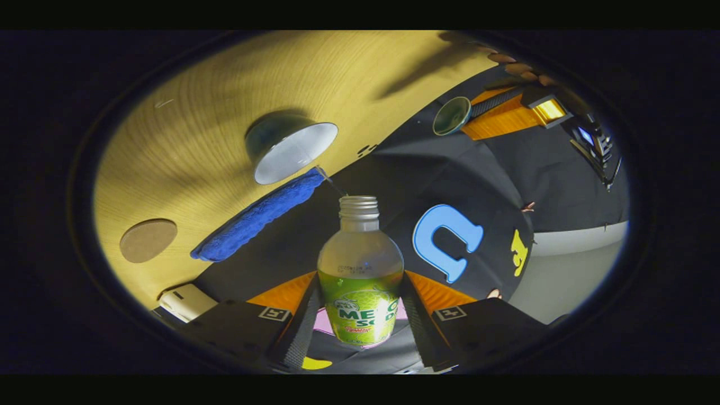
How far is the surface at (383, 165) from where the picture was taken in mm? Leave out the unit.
579
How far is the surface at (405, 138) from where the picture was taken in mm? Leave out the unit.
540
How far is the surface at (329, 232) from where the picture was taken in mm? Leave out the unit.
486
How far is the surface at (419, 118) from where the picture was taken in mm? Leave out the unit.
504
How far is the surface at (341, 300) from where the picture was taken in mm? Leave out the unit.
104
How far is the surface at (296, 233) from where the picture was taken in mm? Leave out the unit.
462
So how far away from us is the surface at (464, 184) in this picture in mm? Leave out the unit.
590
